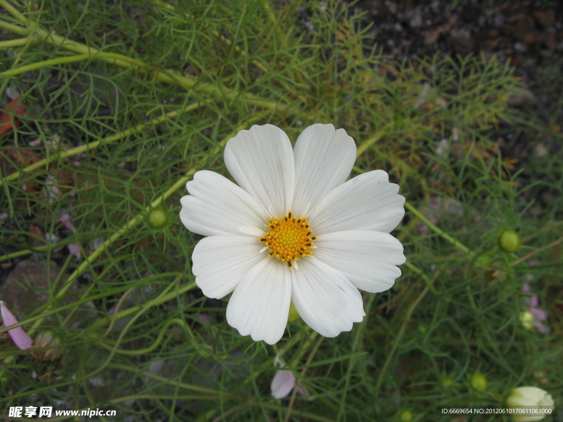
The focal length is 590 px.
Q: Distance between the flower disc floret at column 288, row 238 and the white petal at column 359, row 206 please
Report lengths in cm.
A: 2.4 cm
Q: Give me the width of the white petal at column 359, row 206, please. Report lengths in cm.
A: 1.6 cm
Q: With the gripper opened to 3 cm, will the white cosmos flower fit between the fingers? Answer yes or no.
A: No
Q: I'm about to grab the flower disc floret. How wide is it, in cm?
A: 1.7 cm
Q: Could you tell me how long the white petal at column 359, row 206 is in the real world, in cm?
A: 2.9 cm
